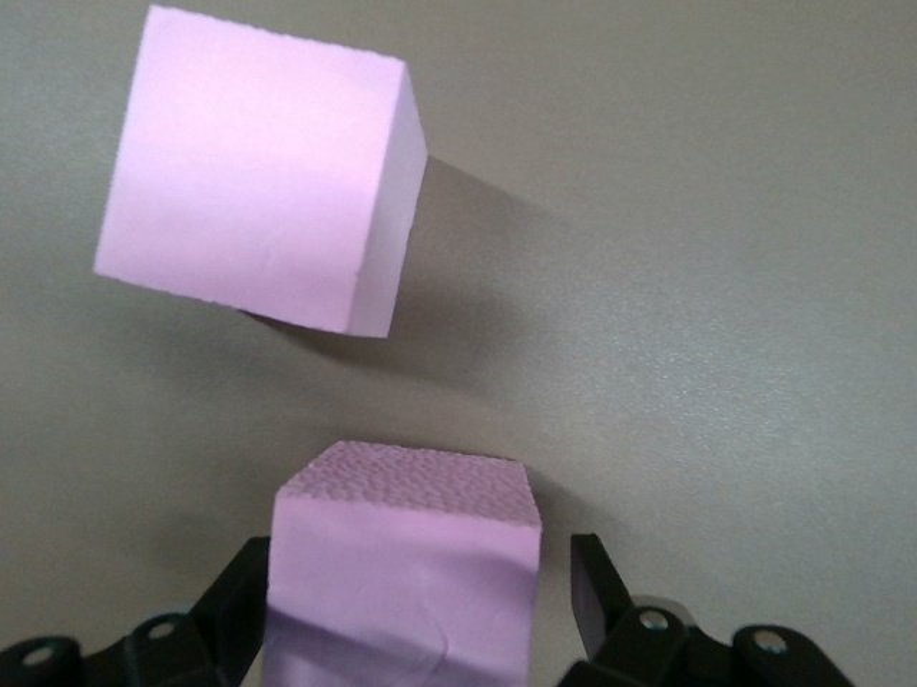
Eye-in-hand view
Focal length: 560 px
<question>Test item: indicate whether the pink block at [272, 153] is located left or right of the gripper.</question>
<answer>left</answer>
